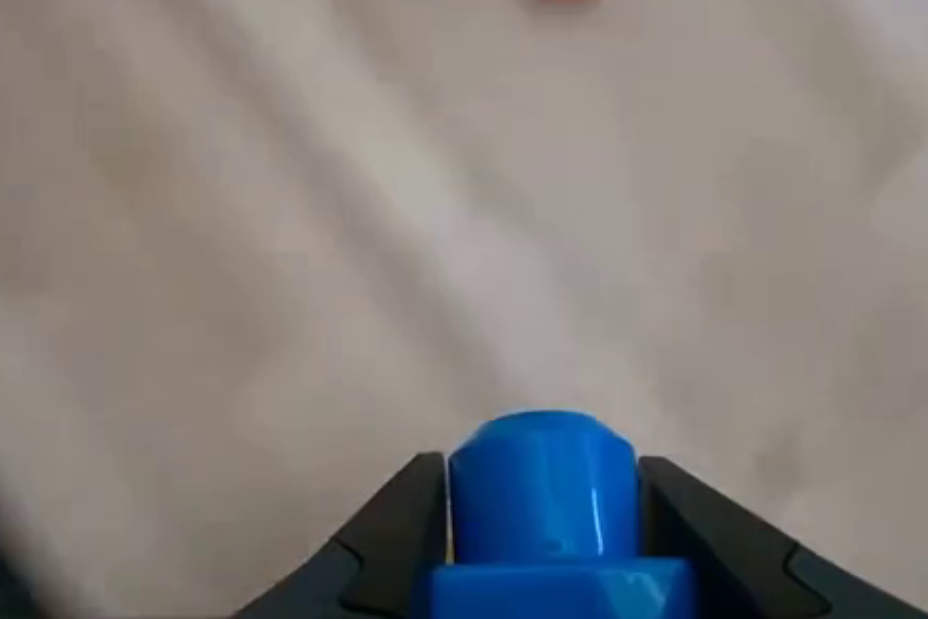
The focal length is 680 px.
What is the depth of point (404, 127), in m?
0.293
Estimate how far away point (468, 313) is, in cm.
28.6
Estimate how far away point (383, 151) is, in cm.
29.1
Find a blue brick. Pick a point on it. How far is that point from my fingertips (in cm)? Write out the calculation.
Where the fingertips would meet: at (547, 479), depth ~ 10.9 cm
Blue brick: at (542, 535), depth ~ 8.1 cm
Ahead = object depth - fingertip depth = 8.1 - 10.9 = -2.8 cm
Right of the fingertips ~ -0.3 cm
Down from the fingertips ~ 0.2 cm
Straight-line distance = sqrt(ahead**2 + right**2 + down**2) = sqrt((-2.8)**2 + (-0.3)**2 + 0.2**2) = 2.8 cm
